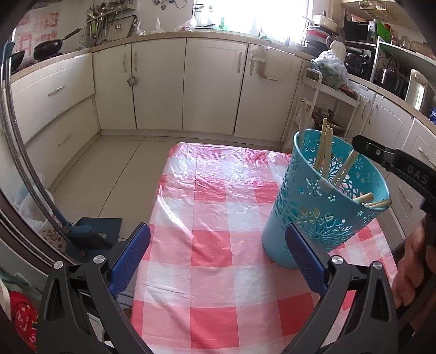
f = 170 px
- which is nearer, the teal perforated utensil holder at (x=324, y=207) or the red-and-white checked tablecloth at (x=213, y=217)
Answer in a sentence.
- Between the red-and-white checked tablecloth at (x=213, y=217) and the teal perforated utensil holder at (x=324, y=207), the nearer to the camera turns out to be the teal perforated utensil holder.
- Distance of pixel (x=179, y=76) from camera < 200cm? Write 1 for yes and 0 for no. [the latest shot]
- 1
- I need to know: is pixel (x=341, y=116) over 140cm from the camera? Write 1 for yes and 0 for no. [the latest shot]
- 0
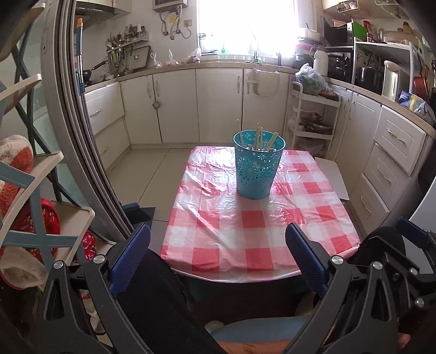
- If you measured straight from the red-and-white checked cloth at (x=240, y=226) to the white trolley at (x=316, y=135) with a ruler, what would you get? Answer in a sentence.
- The red-and-white checked cloth at (x=240, y=226) and the white trolley at (x=316, y=135) sit about 105.7cm from each other.
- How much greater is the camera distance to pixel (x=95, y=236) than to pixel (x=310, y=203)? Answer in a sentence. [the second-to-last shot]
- The depth of pixel (x=95, y=236) minus the depth of pixel (x=310, y=203) comes out to 25.9cm.
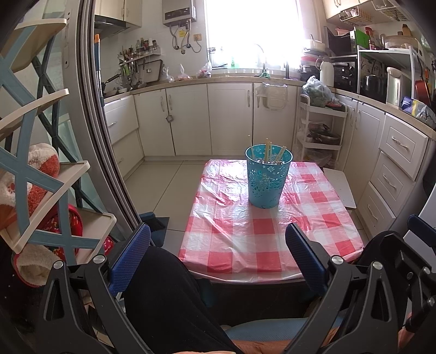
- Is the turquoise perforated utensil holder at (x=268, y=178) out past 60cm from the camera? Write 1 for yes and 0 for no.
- 0
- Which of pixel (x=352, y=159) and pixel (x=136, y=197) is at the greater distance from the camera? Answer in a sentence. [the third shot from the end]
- Checking pixel (x=352, y=159) against pixel (x=136, y=197), the farther from the camera turns out to be pixel (x=136, y=197).
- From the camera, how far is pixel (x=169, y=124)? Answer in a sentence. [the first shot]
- The distance between the lens and pixel (x=169, y=124) is 114.0cm.
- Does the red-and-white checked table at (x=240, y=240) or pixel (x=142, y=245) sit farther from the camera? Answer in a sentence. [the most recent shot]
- Of the pair the red-and-white checked table at (x=240, y=240) and pixel (x=142, y=245), the one farther out is the red-and-white checked table at (x=240, y=240).
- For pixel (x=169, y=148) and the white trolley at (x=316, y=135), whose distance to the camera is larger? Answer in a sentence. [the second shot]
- Seen from the camera, of pixel (x=169, y=148) and the white trolley at (x=316, y=135) the further one is pixel (x=169, y=148).
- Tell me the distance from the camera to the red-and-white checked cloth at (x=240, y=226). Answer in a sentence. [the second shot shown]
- The z-distance from the camera to the red-and-white checked cloth at (x=240, y=226) is 38.2cm.
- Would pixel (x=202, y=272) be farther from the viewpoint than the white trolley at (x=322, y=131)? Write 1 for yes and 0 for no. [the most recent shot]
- 0
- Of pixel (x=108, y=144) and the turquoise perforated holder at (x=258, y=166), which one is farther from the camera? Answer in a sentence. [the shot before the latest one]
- Looking at the turquoise perforated holder at (x=258, y=166) and pixel (x=108, y=144), the one further back is pixel (x=108, y=144).
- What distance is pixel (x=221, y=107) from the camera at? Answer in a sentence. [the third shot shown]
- Seen from the camera, pixel (x=221, y=107) lies at a depth of 130.1cm.
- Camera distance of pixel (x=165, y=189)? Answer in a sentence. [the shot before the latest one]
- Pixel (x=165, y=189) is at a depth of 112.8cm.
